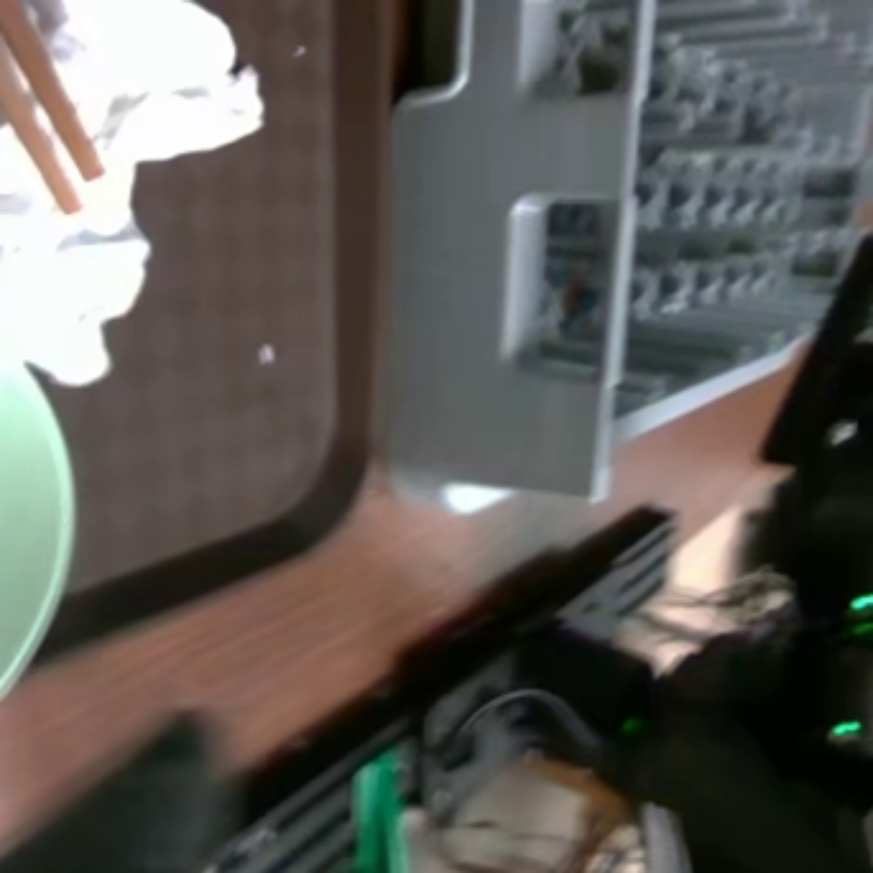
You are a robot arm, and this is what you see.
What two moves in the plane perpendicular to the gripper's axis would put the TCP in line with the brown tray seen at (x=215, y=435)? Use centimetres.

left 7.4 cm and down 4.4 cm

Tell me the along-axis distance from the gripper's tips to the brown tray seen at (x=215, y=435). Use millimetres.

about 187 mm

